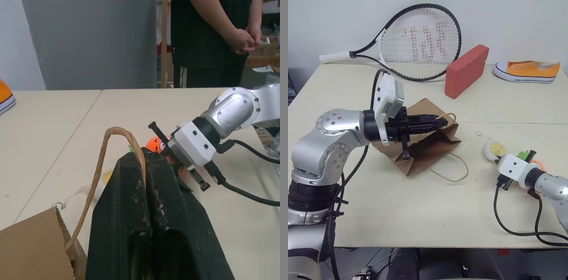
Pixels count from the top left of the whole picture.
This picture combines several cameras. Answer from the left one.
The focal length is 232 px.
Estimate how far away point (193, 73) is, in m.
0.941
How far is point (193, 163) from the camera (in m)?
0.260
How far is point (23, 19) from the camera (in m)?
0.865
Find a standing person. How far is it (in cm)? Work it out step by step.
Position in the image: (215, 35)
Edge pixels: (172, 43), (259, 43)
Size in pixels = 259 - 172 = 87 px
Physical size ~ 32.6 cm
Distance from the camera = focal length * physical size / size in pixels = 232 * 32.6 / 87 = 86.9 cm
